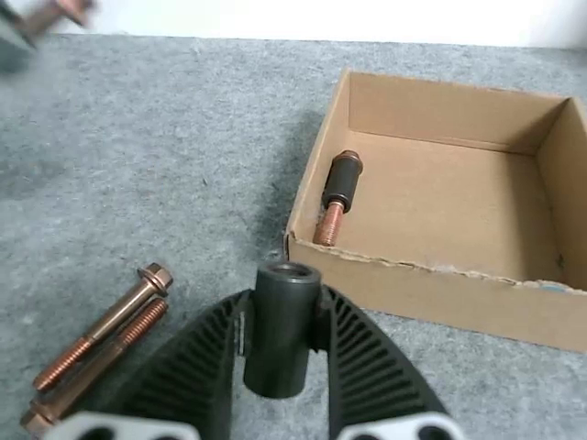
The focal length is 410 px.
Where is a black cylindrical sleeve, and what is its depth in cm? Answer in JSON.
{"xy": [280, 344], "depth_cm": 10.9}
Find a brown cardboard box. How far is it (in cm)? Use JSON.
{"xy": [431, 289], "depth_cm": 18.5}
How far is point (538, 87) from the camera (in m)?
0.37
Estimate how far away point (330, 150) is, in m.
0.26
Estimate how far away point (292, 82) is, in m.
0.36
